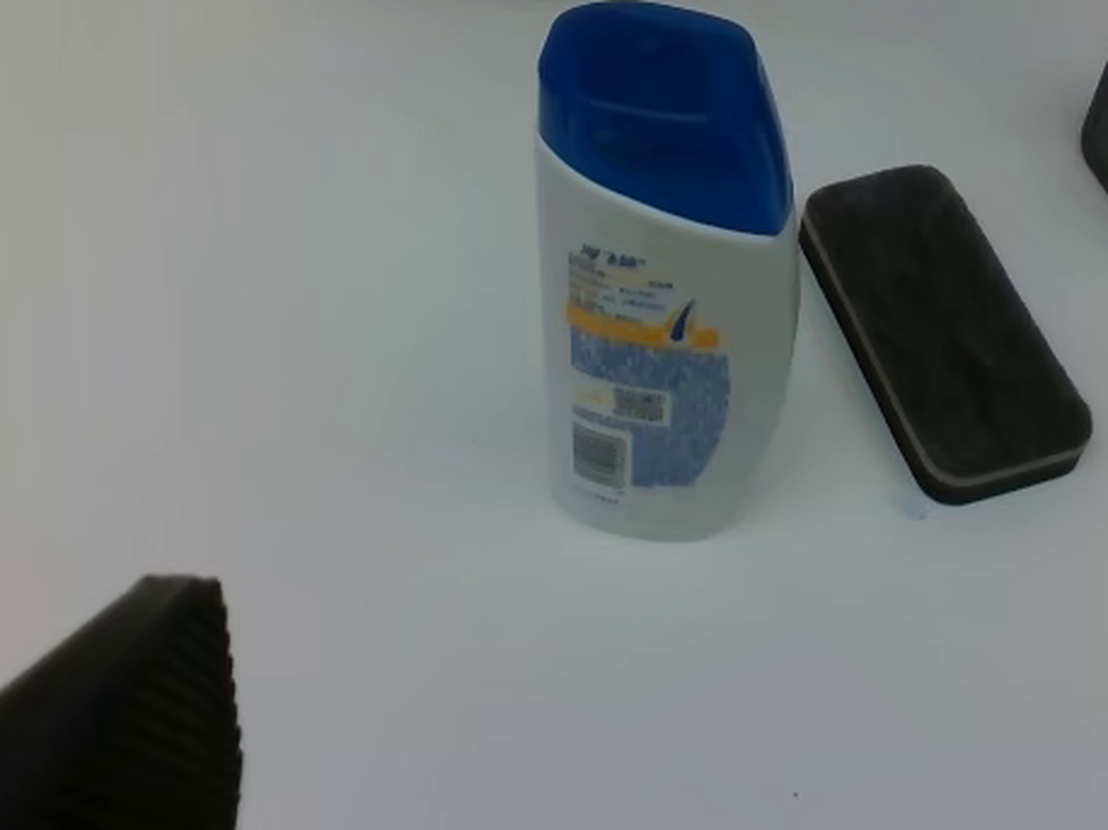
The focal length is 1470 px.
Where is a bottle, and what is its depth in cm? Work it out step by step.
Pixel: (659, 274)
Edges: (543, 276), (799, 263)
Apparent size = sqrt((799 - 543)**2 + (276 - 263)**2) = 256 px
Actual size ~ 5.6 cm
Distance from the camera = focal length * actual size / apparent size = 1470 * 5.6 / 256 = 32.2 cm
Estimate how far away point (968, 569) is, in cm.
39.7
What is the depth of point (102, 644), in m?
0.099
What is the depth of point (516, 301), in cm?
45.0
